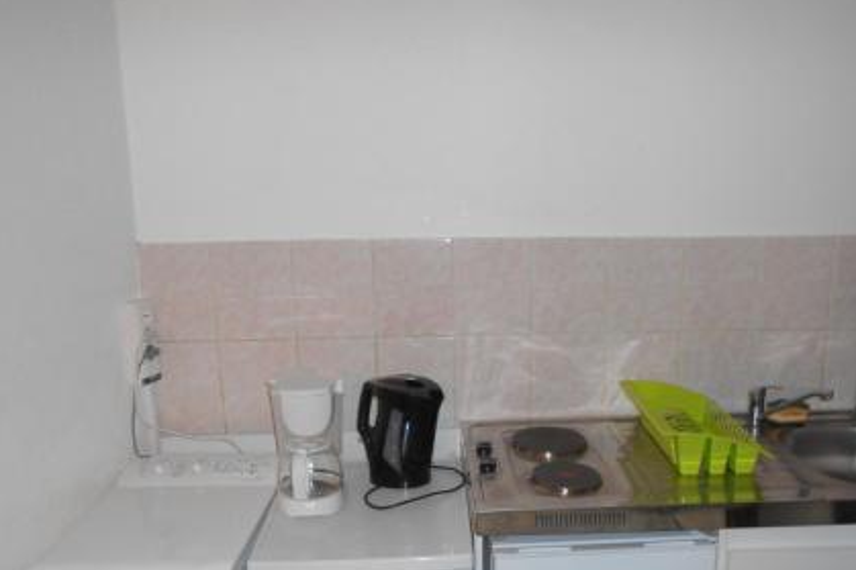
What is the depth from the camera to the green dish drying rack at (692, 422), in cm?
175.1
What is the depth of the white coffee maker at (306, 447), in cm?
167.5
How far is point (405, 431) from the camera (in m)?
1.742
